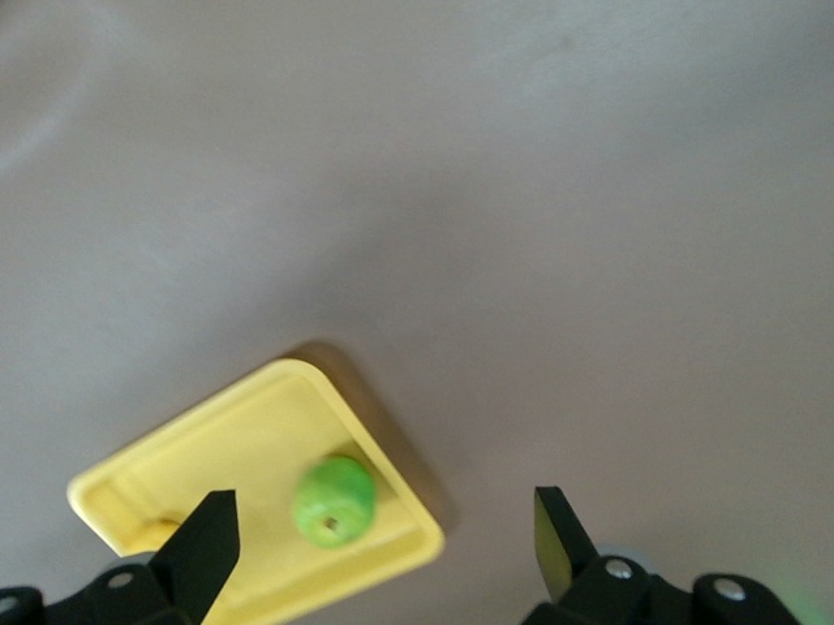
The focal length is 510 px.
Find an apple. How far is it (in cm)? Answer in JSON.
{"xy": [334, 501], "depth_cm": 45.8}
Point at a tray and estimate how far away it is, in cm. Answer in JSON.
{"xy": [196, 436], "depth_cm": 52.0}
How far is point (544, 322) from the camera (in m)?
0.45
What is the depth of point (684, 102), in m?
0.38
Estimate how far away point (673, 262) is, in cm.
42.3
